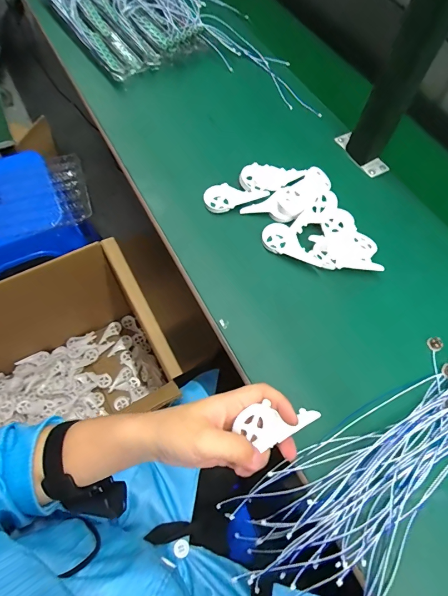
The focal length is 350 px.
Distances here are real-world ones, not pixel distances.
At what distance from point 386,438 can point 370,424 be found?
0.02m

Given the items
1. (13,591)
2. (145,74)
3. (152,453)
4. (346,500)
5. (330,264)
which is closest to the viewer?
(13,591)

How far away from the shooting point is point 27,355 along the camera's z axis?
1083mm

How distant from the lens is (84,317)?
109.3 centimetres

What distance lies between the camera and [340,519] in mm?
358

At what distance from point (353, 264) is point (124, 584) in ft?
1.46

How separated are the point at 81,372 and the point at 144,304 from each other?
0.31 meters

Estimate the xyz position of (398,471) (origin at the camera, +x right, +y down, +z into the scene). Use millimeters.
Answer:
(189, 188, 380)

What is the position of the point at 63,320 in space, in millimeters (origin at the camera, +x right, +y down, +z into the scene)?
(-481, 67, 1051)

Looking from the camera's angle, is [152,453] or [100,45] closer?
[152,453]

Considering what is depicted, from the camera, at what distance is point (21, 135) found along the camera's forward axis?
1.06 meters

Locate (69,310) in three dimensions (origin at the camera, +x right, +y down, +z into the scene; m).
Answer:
(-0.451, 0.037, 1.025)

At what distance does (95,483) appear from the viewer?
0.36 metres

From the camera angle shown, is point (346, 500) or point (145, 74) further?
point (145, 74)

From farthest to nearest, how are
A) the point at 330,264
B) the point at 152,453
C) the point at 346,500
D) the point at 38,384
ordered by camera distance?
the point at 38,384 > the point at 330,264 > the point at 346,500 > the point at 152,453

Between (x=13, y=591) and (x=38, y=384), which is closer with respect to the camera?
(x=13, y=591)

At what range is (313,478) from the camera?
37.8 centimetres

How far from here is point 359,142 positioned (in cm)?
57.1

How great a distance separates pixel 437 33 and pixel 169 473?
66.4cm

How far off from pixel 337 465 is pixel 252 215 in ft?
1.15

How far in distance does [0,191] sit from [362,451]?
95.0 cm

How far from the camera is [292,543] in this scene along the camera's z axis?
1.206ft

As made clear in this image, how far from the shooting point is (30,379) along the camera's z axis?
107.2 cm
